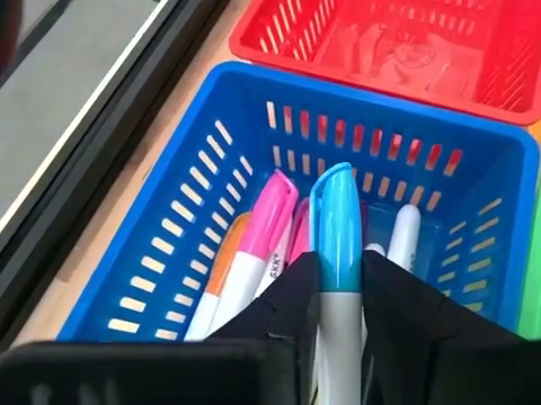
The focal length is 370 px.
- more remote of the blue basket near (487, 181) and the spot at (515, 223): the blue basket near (487, 181)
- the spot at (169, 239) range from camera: 5.2 inches
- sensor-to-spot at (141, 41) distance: 8.4 inches
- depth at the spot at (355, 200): 4.1 inches
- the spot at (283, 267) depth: 5.7 inches
